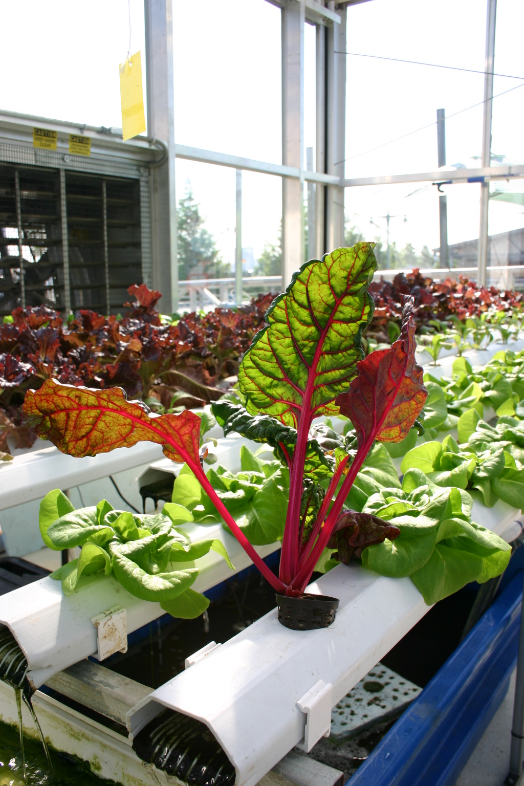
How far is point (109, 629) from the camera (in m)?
0.605
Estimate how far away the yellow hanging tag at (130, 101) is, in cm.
185.4
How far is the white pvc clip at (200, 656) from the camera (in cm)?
58.1
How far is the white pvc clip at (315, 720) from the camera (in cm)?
50.3
